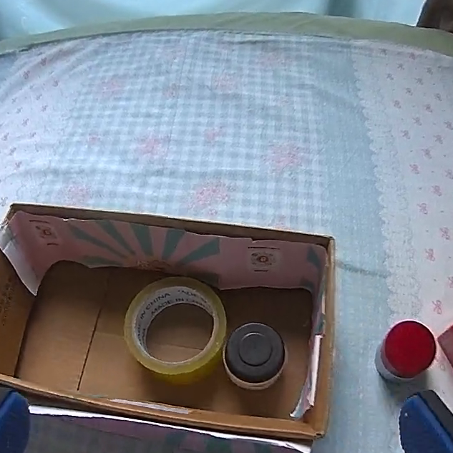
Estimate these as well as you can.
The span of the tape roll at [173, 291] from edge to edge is 0.096 meters.
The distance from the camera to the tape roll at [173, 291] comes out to 0.423 meters.
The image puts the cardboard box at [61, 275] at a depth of 0.468 meters.
